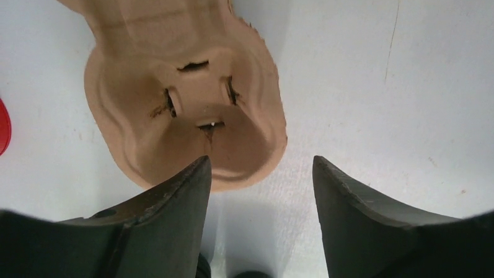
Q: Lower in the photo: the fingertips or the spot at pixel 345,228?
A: The spot at pixel 345,228 is lower in the photo.
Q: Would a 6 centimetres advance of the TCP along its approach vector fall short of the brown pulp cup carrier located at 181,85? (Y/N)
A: N
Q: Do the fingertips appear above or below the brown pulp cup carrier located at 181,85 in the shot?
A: The fingertips appear below the brown pulp cup carrier located at 181,85 in the shot.
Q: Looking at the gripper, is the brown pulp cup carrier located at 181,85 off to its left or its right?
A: From what I can see, left.
